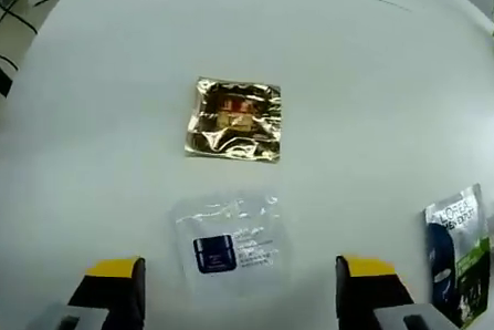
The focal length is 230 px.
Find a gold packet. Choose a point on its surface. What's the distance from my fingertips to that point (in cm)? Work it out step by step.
Where the fingertips would meet: at (237, 242), depth ≈ 12.4 cm
Gold packet: at (235, 119), depth ≈ 16.2 cm
Ahead = object depth − fingertip depth = 16.2 − 12.4 = 3.8 cm
Right of the fingertips ≈ -0.2 cm
Down from the fingertips ≈ -7.4 cm
Distance = √(ahead² + right² + down²) = √(3.8² + (-0.2)² + (-7.4)²) = 8.3 cm
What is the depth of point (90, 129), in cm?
15.3
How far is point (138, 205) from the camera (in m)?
0.14
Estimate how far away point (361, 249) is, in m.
0.14
